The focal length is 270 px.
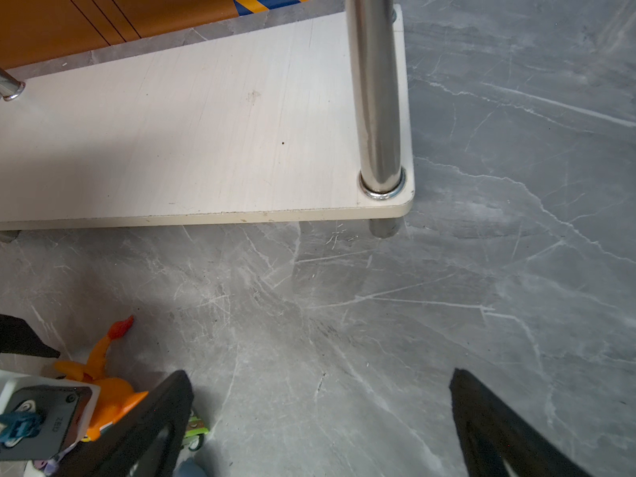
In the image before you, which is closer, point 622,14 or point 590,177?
point 590,177

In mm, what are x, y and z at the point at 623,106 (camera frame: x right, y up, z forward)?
(261, 105, 224)

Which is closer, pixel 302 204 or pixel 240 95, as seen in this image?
pixel 302 204

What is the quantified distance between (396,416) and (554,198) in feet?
0.652

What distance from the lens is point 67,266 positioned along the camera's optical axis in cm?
30.3

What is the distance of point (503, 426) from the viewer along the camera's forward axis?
70 millimetres

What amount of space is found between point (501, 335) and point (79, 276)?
40.2 centimetres

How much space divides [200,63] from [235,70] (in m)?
0.049

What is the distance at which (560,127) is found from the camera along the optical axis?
0.230m

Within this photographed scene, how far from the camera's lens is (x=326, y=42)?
0.240 meters

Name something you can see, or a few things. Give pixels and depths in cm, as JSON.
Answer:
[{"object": "green car", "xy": [196, 431], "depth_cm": 19.6}, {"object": "chrome leg", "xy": [376, 103], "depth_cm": 11.3}]

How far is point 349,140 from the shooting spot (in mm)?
194

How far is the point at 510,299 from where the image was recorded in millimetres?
193

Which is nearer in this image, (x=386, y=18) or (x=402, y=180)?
(x=386, y=18)

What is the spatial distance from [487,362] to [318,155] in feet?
0.586

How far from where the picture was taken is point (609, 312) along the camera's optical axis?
17.7cm

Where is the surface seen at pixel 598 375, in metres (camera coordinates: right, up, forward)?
(0.176, -0.080, 0.168)

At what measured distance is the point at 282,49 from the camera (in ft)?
0.824
